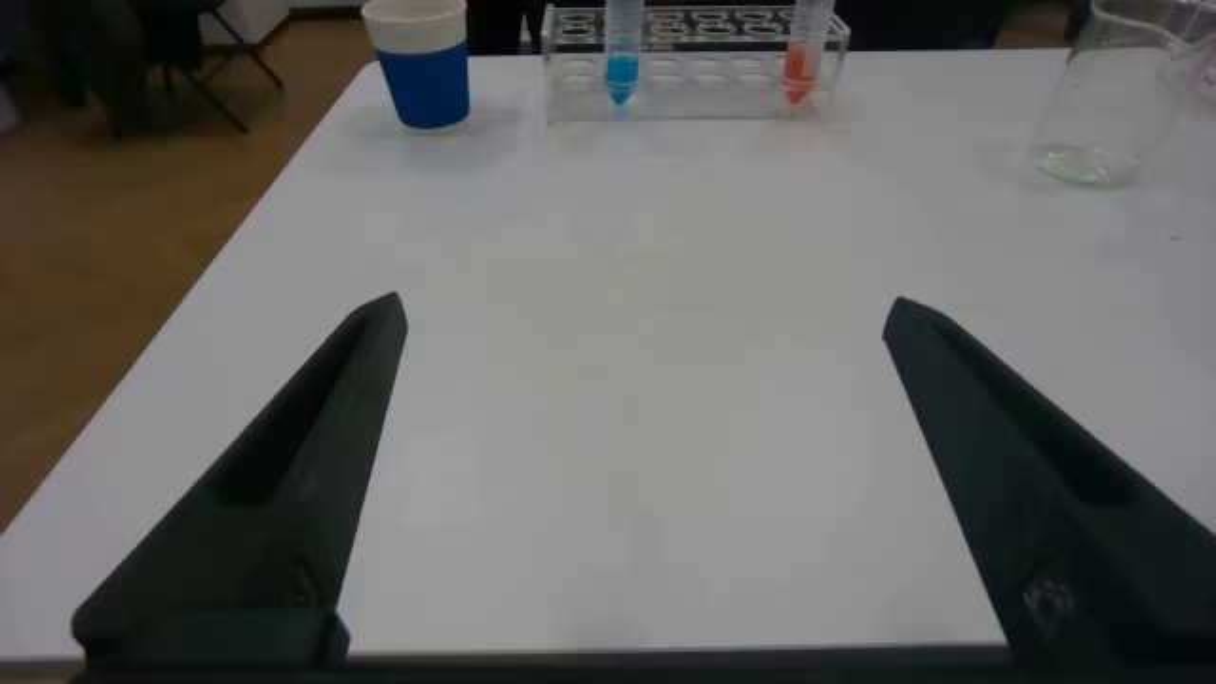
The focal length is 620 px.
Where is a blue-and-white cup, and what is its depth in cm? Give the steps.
Position in the image: (415, 27)
Edge pixels: (383, 67), (466, 64)
Size in pixels = √((466 - 383)² + (67 - 64)²) = 83 px
Actual size ≈ 6.2 cm
Depth = focal length × actual size / size in pixels = 620 × 6.2 / 83 = 46.3 cm
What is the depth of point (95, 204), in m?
1.804
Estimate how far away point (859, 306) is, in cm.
34.4
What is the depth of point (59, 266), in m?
1.578
